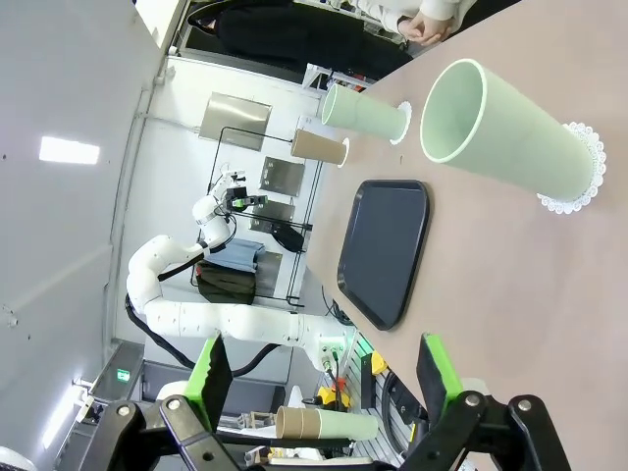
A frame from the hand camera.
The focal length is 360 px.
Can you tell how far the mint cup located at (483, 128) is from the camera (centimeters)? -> Approximately 21.5 cm.
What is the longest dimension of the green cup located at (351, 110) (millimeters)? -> I'd guess 173 mm.
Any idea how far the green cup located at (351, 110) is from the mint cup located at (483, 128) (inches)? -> Somewhere around 18.3 in.
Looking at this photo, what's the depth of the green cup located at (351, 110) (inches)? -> 25.3 in from the camera.
